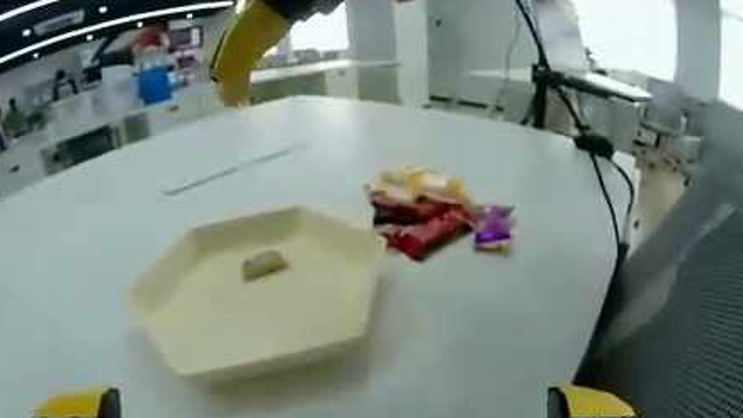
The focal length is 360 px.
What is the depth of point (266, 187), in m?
0.527
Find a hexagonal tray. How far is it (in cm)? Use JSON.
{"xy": [194, 338], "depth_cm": 25.9}
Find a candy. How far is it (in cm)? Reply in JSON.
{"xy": [264, 267], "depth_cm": 32.9}
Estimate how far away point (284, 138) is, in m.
0.775
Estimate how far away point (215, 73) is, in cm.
17.7
